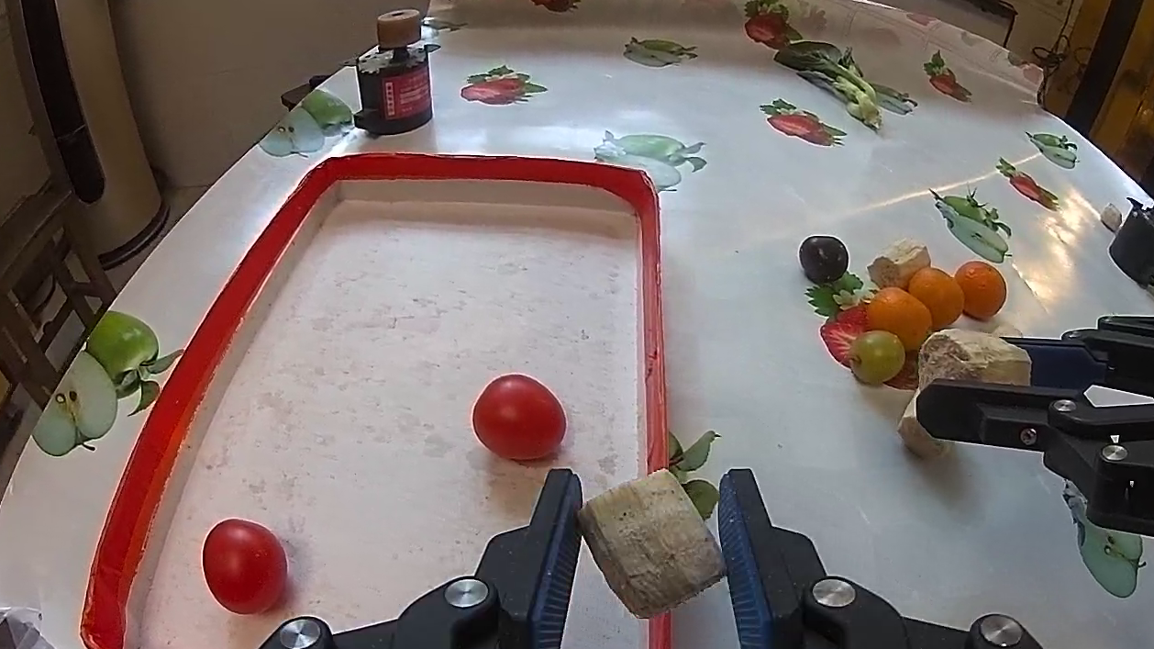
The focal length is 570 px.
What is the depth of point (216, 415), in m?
0.200
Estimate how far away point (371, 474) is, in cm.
19.8
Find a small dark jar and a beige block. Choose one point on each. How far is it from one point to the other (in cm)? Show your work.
Small dark jar: at (394, 83), depth ≈ 35.7 cm
Beige block: at (654, 542), depth ≈ 10.3 cm
Difference in the image plane ≈ 29.5 cm
Depth difference = 35.7 − 10.3 = 25.4 cm
Straight-line distance = √(difference in the image plane² + depth difference²) = √(29.5² + 25.4²) = 38.9 cm
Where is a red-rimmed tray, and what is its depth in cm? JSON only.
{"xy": [649, 289], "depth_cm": 26.1}
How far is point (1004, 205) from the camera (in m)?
0.434
